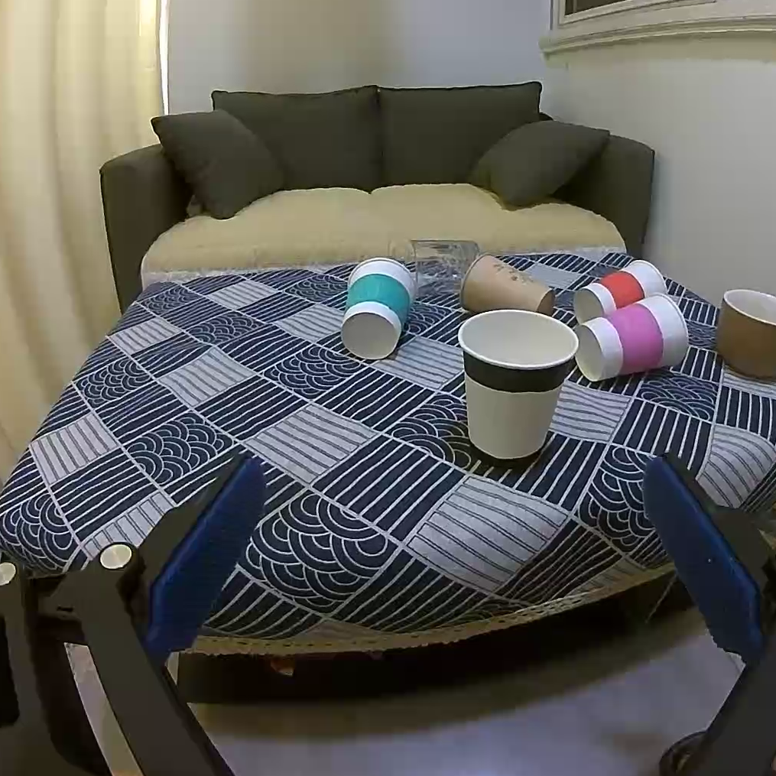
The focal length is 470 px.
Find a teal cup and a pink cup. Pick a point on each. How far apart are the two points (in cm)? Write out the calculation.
Teal cup: at (378, 305), depth ≈ 42.7 cm
Pink cup: at (634, 336), depth ≈ 39.3 cm
Offset in the image plane ≈ 22.8 cm
Depth offset = 42.7 − 39.3 = 3.4 cm
Distance = √(offset in the image plane² + depth offset²) = √(22.8² + 3.4²) = 23.1 cm
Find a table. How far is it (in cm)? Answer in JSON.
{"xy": [317, 427], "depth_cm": 34.7}
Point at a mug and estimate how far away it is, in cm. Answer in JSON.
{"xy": [761, 332], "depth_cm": 38.9}
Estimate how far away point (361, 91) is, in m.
1.340
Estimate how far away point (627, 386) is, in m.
0.405
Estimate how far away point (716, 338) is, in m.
0.451
